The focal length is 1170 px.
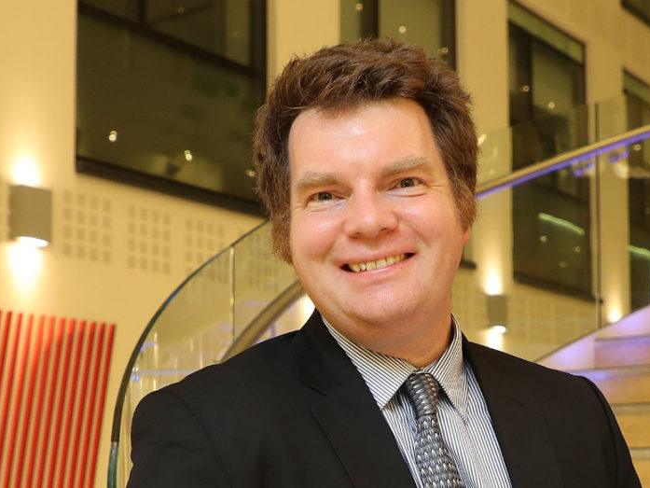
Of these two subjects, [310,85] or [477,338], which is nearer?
[310,85]

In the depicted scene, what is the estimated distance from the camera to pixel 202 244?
28.4ft

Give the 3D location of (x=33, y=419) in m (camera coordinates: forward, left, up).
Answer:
(7.45, 1.85, -1.11)

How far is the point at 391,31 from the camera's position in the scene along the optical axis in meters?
11.1

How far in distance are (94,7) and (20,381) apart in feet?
8.64

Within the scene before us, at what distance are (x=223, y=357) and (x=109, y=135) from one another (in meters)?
2.61

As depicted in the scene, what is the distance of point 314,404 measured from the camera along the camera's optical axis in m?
1.75

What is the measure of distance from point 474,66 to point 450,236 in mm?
10345

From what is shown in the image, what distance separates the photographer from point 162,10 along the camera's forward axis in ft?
28.6

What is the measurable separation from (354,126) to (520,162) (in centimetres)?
507

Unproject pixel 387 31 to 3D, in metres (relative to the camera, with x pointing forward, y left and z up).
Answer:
(11.09, -0.59, 2.01)

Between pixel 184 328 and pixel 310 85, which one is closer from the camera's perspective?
pixel 310 85

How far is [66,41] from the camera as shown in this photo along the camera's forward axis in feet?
25.6

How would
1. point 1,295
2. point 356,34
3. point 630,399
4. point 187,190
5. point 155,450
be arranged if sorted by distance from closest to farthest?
point 155,450, point 630,399, point 1,295, point 187,190, point 356,34

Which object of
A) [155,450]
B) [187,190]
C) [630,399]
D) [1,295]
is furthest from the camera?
[187,190]

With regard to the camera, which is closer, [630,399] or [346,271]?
[346,271]

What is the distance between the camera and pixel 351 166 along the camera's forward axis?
5.66 feet

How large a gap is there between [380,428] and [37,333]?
6.03m

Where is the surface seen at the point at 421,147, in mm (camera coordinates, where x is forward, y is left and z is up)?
(1813, -148, 148)

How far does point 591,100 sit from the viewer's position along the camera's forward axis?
13577 mm

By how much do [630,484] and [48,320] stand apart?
599cm

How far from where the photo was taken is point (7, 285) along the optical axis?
7.31m

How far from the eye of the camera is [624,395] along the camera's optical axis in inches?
237
